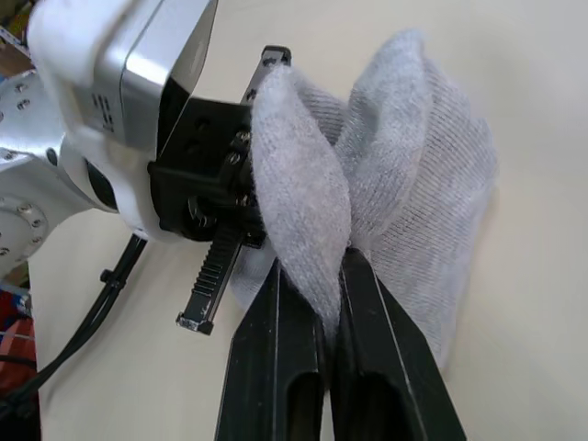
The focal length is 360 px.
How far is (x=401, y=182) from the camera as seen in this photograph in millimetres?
85

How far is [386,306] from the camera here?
0.214ft

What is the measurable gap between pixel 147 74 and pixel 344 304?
64 mm

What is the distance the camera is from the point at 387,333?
2.38 inches

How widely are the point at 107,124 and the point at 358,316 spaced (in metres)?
0.077

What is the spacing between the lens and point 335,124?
11.5 centimetres

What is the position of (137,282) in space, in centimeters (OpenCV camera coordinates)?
(-13.0, 5.3, 29.7)

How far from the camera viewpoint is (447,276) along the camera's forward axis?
0.121 metres

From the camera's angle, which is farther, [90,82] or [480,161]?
[480,161]

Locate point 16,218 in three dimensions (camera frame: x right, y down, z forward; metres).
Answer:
(-0.125, 0.000, 0.161)

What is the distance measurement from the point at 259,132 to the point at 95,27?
0.042 m

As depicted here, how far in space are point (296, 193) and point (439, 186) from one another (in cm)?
6.4

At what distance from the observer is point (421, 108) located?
87 millimetres

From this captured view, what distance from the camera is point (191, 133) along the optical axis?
0.119 meters

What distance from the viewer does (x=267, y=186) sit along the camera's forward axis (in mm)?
66

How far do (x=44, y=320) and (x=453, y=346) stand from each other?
34.1 centimetres

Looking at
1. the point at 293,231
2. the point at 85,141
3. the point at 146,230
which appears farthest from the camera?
the point at 146,230

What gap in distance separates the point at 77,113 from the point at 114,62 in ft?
0.070

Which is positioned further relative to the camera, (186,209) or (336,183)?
(186,209)

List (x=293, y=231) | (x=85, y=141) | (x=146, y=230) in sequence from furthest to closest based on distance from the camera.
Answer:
1. (x=146, y=230)
2. (x=85, y=141)
3. (x=293, y=231)

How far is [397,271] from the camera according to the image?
111 mm

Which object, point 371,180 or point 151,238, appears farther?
point 151,238

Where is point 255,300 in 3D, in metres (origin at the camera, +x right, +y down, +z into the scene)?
(-0.007, 0.015, 0.066)
